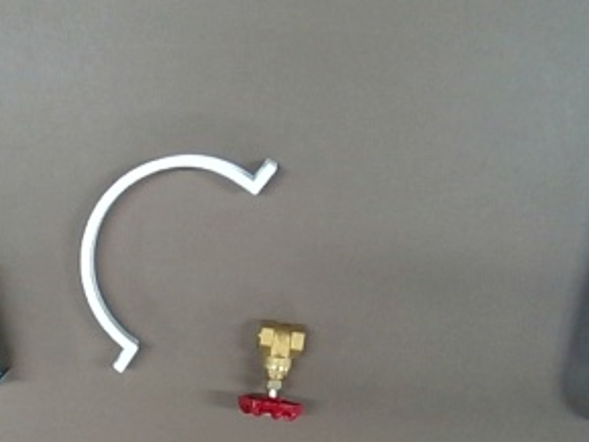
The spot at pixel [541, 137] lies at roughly 0.64 m from the camera.
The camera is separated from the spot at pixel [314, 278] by 0.63 m.
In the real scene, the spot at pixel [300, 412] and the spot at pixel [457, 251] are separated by 0.18 m, point to point.
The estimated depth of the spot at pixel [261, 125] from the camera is 0.62 m.
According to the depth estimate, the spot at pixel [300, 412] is 0.61 m from the camera.
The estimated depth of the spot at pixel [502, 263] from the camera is 0.65 m.
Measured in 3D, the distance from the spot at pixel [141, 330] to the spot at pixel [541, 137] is 0.34 m.
